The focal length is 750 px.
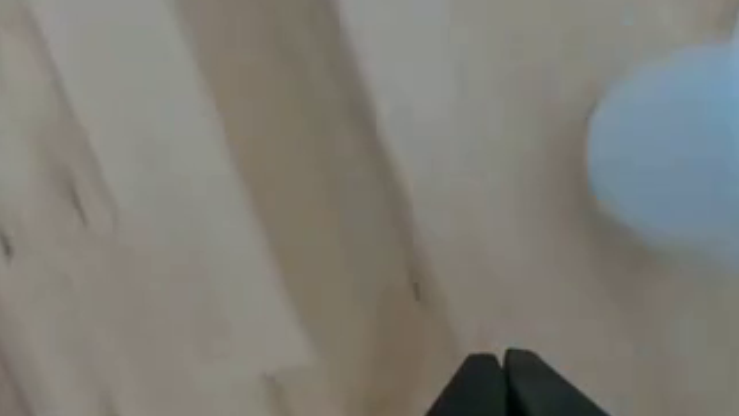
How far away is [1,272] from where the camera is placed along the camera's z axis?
0.843ft

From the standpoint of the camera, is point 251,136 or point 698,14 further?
point 698,14

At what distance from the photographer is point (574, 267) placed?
0.942 feet

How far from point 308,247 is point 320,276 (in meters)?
0.012

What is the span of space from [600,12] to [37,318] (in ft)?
0.763

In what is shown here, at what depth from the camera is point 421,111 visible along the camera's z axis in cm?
27.7

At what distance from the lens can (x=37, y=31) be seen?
257 mm

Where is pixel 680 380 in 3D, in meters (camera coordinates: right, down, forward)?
(0.128, 0.071, 0.295)

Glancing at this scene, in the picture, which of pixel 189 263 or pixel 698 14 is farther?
pixel 698 14

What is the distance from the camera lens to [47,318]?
0.259 metres

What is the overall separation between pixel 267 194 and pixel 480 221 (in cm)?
8.0

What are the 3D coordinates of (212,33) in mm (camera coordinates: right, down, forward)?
(-54, -60, 265)

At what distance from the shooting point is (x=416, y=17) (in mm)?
275

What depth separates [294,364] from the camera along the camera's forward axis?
272mm

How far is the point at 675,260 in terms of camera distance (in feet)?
0.962

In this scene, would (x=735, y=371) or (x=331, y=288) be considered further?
(x=735, y=371)

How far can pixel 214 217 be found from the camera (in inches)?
10.50

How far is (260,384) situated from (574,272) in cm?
12.8

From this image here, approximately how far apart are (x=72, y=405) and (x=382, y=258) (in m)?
0.120

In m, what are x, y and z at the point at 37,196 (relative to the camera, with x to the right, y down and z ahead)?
(-0.111, -0.003, 0.258)

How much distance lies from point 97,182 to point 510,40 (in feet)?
0.513
